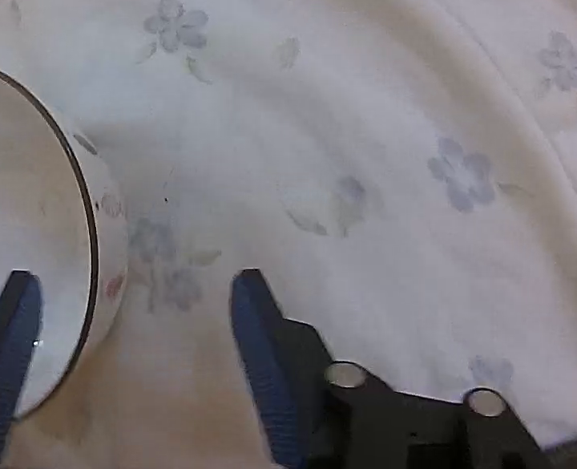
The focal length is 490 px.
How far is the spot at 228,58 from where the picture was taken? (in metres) The spot at 228,58 sits about 0.147 metres away.
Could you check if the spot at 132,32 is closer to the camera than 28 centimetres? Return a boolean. true
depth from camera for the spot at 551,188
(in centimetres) I'd say 14.2 centimetres.
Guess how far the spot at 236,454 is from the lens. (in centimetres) Around 15.5 centimetres.
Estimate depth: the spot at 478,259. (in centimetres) I'd estimate 14.6 centimetres.
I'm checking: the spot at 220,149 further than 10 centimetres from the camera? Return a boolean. true
